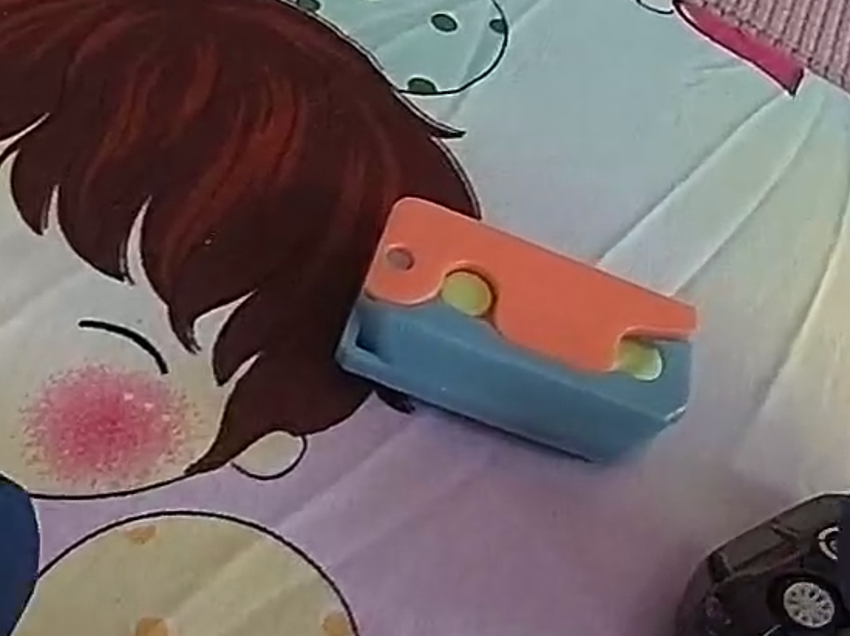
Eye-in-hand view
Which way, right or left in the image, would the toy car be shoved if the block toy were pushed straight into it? right
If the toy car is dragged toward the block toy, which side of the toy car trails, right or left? right
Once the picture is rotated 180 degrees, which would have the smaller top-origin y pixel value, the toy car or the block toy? the toy car
